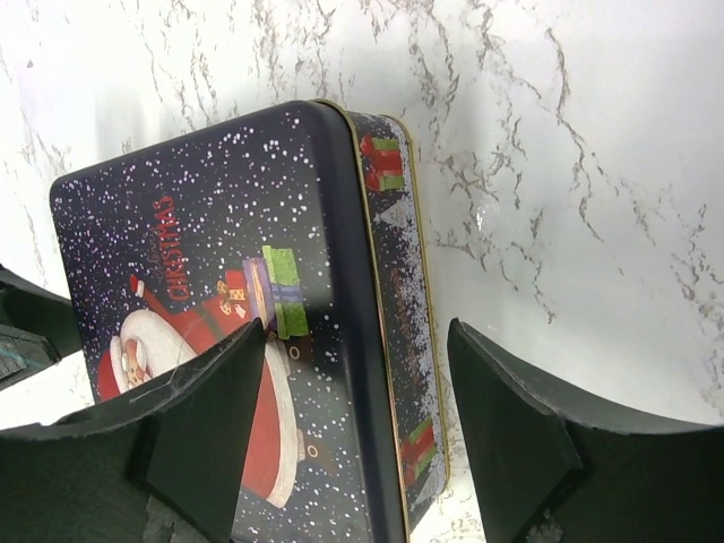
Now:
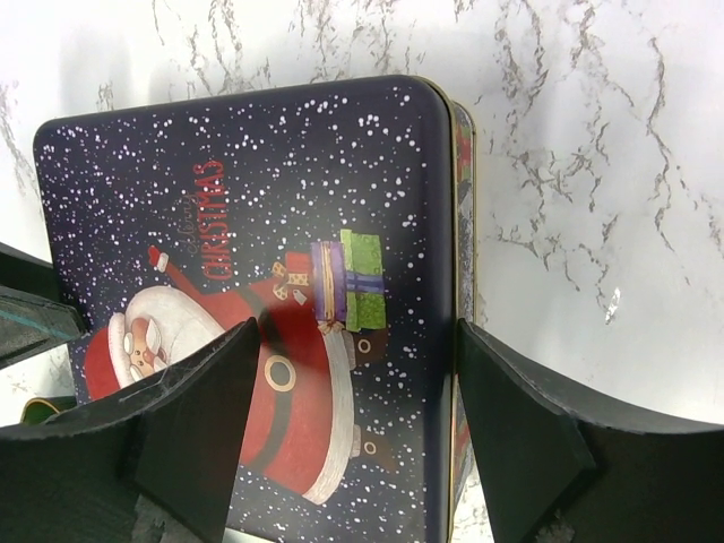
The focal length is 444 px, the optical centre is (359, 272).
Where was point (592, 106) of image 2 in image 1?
[503, 104]
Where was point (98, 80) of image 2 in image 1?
[121, 138]
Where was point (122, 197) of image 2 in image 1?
[108, 235]
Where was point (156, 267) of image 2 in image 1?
[136, 293]
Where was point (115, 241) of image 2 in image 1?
[107, 273]
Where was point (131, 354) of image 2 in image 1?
[128, 372]
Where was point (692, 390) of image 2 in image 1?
[645, 391]
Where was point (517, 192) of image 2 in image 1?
[448, 197]
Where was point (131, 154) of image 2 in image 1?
[111, 198]
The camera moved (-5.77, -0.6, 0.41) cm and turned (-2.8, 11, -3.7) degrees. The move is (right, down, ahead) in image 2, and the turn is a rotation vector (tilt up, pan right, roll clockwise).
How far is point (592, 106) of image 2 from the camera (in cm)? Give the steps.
In image 1: (503, 104)
Lens distortion: small
Without the rotation = (503, 104) rotated by (2.8, -11, 3.7) degrees = (426, 94)
Shift in x = 426 − 592 = -166 px
Pixels from centre = 426 − 359 = 67 px
Depth = (focal length × move right − pixels from centre × move ahead) / shift = (444 × (-5.77) − 67 × 0.41) / (-166) = (-2561.88 − 27.47) / (-166) = -2589.35 / (-166) = 15.6 cm
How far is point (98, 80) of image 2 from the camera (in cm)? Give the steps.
In image 1: (121, 138)
Lens distortion: small
Without the rotation = (121, 138) rotated by (2.8, -11, 3.7) degrees = (3, 73)
Shift in x = 3 − 98 = -95 px
Pixels from centre = 3 − 359 = -356 px
Depth = (focal length × move right − pixels from centre × move ahead) / shift = (444 × (-5.77) − (-356) × 0.41) / (-95) = (-2561.88 − (-145.96)) / (-95) = -2415.92 / (-95) = 25.4 cm
